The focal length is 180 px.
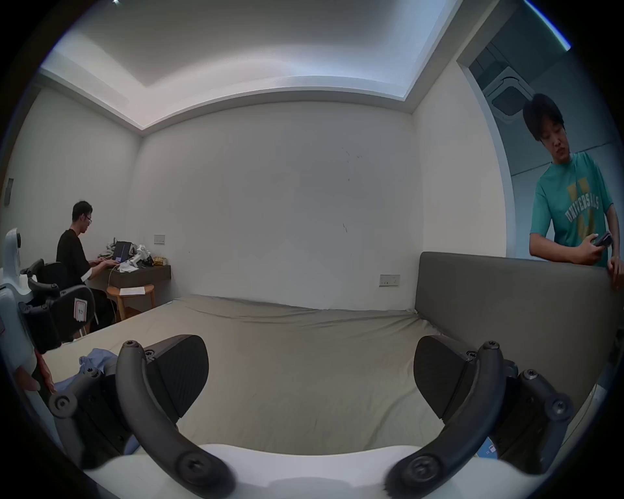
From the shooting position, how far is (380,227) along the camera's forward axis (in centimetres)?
139.1

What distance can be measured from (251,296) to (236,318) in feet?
1.13

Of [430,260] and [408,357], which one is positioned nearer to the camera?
[408,357]

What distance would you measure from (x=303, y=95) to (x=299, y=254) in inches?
56.66

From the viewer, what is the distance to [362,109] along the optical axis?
53.32 inches

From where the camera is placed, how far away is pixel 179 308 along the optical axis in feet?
3.60

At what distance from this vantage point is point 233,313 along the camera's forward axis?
116.0 cm

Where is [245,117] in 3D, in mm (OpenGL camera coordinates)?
(-641, 1268, -1390)

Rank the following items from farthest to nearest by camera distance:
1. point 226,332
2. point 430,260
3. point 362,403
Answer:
point 430,260 → point 226,332 → point 362,403

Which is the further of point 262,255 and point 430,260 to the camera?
point 262,255

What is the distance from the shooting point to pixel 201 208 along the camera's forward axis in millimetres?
1434

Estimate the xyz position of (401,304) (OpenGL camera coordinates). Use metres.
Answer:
(0.751, -0.460, -1.399)

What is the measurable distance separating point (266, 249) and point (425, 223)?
132.3 centimetres

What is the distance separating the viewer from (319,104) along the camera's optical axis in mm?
1365

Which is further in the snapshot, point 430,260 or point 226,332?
point 430,260

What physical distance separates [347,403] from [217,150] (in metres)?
1.99

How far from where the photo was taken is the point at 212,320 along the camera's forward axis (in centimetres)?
102.6

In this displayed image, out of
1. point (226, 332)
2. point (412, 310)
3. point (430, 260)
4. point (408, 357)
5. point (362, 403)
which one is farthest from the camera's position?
point (412, 310)

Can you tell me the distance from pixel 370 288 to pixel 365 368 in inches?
31.20

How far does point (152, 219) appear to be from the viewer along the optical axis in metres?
1.45

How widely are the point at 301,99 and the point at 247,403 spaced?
6.922 ft

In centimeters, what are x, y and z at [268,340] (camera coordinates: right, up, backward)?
(-23.4, -48.2, -88.5)

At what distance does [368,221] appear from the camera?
139.4cm
